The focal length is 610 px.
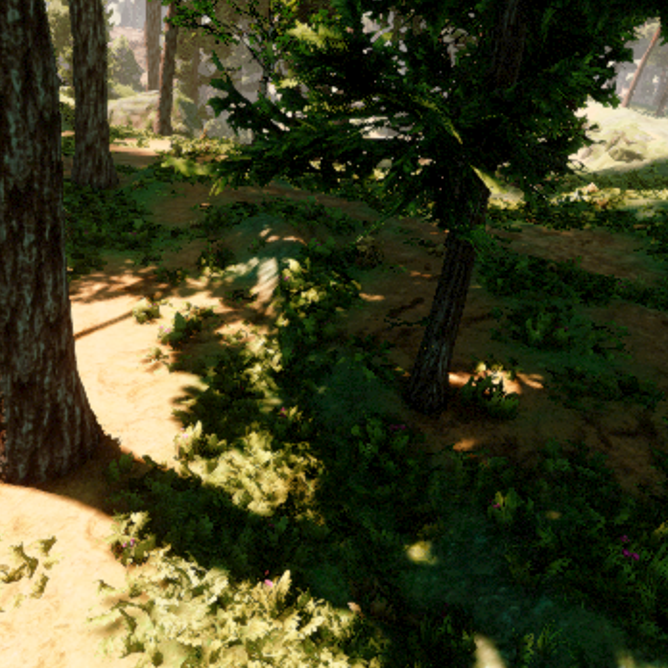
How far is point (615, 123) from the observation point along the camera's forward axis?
71.7 metres

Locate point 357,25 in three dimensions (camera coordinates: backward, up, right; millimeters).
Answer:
(-3368, 1780, 135)

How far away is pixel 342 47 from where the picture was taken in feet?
11.6

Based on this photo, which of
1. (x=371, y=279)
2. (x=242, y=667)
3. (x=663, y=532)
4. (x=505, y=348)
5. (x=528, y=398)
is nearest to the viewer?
(x=242, y=667)

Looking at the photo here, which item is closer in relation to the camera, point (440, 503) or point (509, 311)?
point (440, 503)

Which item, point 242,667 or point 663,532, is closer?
point 242,667

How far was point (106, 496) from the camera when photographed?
6.76m

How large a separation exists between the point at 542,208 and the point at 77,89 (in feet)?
51.9

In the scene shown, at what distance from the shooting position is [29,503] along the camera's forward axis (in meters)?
6.67

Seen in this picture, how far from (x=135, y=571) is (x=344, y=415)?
3.33 meters

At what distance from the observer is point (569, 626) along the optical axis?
5.54m

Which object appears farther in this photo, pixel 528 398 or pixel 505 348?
pixel 505 348

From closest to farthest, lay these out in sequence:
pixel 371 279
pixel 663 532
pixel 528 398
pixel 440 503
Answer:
pixel 663 532
pixel 440 503
pixel 528 398
pixel 371 279

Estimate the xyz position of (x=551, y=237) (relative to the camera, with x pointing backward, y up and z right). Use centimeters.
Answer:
(-1805, 287, 607)

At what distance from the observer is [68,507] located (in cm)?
665

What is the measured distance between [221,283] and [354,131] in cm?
743

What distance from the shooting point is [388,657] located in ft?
18.8

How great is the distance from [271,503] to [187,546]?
3.36 feet

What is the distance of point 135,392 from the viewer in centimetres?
863

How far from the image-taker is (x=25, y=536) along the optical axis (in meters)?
6.31

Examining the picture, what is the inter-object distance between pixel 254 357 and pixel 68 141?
66.2 ft

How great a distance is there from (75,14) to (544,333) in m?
14.2

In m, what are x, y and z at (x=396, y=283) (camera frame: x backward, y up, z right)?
(-12.57, 1.09, 1.20)
